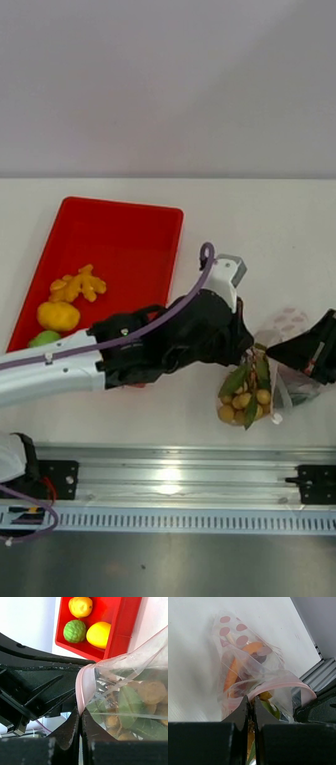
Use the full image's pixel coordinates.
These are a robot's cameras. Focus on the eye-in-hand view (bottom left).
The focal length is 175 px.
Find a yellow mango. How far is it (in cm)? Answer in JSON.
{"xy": [98, 633], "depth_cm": 43.5}
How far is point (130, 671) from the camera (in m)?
0.170
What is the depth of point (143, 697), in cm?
16.7
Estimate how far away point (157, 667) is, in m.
0.181
